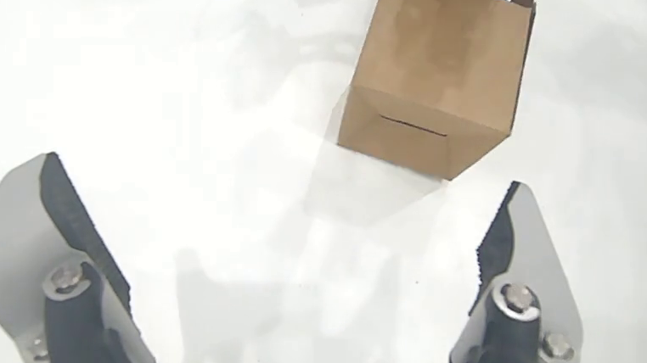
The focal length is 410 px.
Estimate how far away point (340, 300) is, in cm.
23.7
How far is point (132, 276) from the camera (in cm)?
22.7
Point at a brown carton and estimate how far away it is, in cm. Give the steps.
Position in the image: (432, 96)
Opposite edges: (366, 38), (519, 88)
Size in the image = √((519 - 366)² + (88 - 38)²) = 161 px
Real size ≈ 8.4 cm
Depth = focal length · real size / size in the image = 410 · 8.4 / 161 = 21.4 cm
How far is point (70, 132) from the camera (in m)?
0.253
